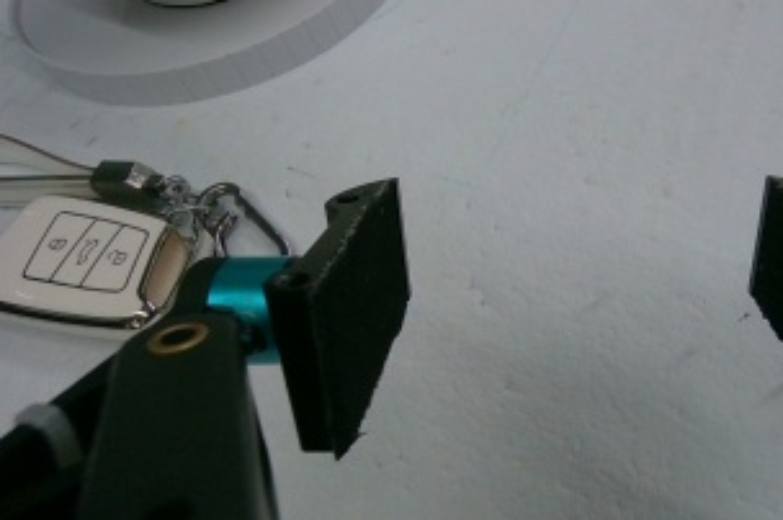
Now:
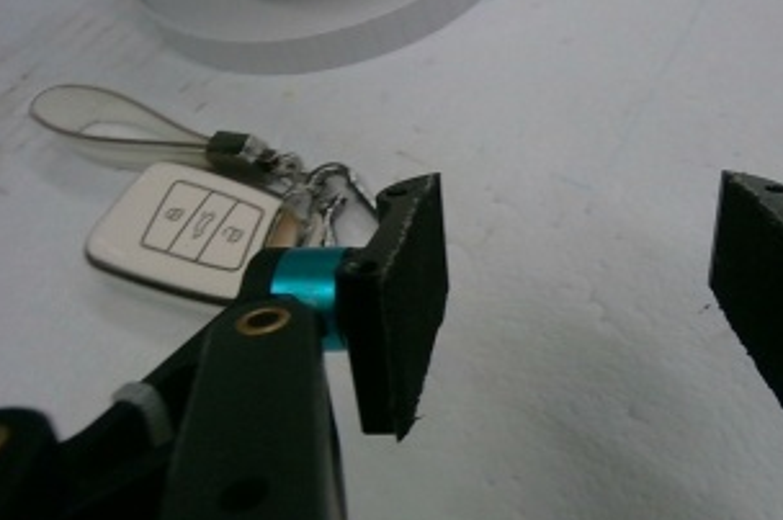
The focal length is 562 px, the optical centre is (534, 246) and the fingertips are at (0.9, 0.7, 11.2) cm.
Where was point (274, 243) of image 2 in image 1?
[159, 262]
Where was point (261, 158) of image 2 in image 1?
[146, 184]
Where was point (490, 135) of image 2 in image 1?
[377, 144]
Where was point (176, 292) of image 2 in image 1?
[60, 318]
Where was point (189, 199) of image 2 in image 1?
[72, 228]
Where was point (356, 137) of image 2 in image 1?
[248, 157]
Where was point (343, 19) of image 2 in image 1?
[230, 45]
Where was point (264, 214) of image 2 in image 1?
[148, 236]
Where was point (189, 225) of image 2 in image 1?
[73, 252]
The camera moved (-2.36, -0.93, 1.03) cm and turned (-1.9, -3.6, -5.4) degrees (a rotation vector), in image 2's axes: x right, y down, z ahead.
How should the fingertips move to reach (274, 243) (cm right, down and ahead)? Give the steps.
Same point in image 1: (159, 262)
Lens distortion: small
With the camera's turn undone = (159, 262) rotated by (1.9, 3.6, 5.4) degrees = (209, 211)
Shift in x = 209 - 274 = -65 px
Pixels from centre = 209 - 534 = -325 px
Depth = (focal length · move right - pixels from centre · move ahead) / shift = (562 · (-2.36) - (-325) · 1.03) / (-65) = (-1326.32 - (-334.75)) / (-65) = -991.57 / (-65) = 15.3 cm
Right of the camera = (x - centre x) · depth / focal length = (274 - 534) · 15.3 / 562 = -7.1 cm
Down from the camera = (y - centre y) · depth / focal length = (243 - 246) · 15.3 / 562 = -0.1 cm
Offset = (right, down, depth) - fingertips = (-7.1, -0.1, 15.3) - (0.9, 0.7, 11.2) = (-8.0, -0.8, 4.1) cm
Between the fingers? no
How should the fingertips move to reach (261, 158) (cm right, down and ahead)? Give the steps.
Same point in image 1: (146, 184)
Lens distortion: small
With the camera's turn undone = (146, 184) rotated by (1.9, 3.6, 5.4) degrees = (202, 134)
Shift in x = 202 - 261 = -59 px
Pixels from centre = 202 - 534 = -332 px
Depth = (focal length · move right - pixels from centre · move ahead) / shift = (562 · (-2.36) - (-332) · 1.03) / (-59) = (-1326.32 - (-341.96)) / (-59) = -984.36 / (-59) = 16.7 cm
Right of the camera = (x - centre x) · depth / focal length = (261 - 534) · 16.7 / 562 = -8.1 cm
Down from the camera = (y - centre y) · depth / focal length = (158 - 246) · 16.7 / 562 = -2.6 cm
Offset = (right, down, depth) - fingertips = (-8.1, -2.6, 16.7) - (0.9, 0.7, 11.2) = (-9.0, -3.3, 5.5) cm
Between the fingers? no
